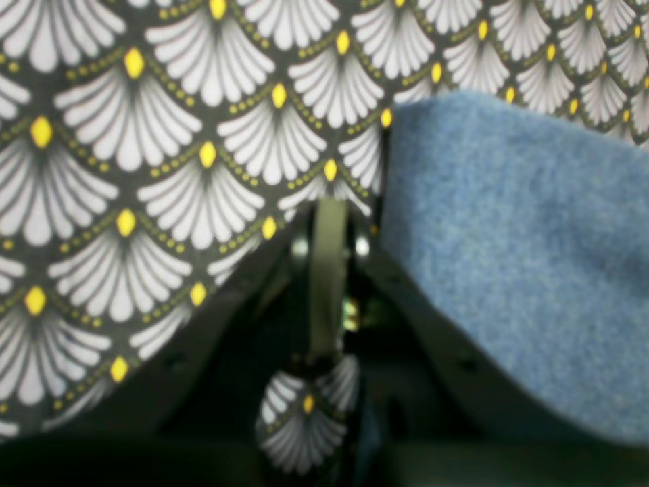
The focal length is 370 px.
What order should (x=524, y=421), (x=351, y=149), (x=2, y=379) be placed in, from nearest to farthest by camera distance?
(x=524, y=421) < (x=2, y=379) < (x=351, y=149)

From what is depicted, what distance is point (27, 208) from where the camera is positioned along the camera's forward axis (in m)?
0.09

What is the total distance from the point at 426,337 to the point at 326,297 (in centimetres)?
3.5

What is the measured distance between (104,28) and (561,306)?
17.5 centimetres

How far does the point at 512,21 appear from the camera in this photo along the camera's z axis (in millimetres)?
152

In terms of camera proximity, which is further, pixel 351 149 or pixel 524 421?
pixel 351 149

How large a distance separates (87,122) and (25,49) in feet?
0.07

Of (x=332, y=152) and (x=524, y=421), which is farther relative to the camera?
(x=332, y=152)

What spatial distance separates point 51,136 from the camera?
0.09 meters

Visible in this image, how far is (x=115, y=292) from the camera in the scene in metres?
0.10

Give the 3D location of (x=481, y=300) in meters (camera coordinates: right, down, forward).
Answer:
(0.055, 0.020, 0.129)

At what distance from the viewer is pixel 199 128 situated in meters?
0.10

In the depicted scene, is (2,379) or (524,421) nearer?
(524,421)

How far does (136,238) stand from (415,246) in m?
0.08

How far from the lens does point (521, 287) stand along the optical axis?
0.14m

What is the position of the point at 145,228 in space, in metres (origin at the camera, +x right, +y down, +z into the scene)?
(-0.049, -0.004, 0.100)

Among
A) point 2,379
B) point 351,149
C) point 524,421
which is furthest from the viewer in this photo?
point 351,149

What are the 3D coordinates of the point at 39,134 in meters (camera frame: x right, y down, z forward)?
(-0.070, -0.027, 0.089)

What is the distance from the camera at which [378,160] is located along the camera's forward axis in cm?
13.1

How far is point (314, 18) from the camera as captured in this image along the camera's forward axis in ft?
0.38

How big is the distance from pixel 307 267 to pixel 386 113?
67 millimetres

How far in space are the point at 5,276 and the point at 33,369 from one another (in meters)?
0.03

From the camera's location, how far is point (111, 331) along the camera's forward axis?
3.91 inches
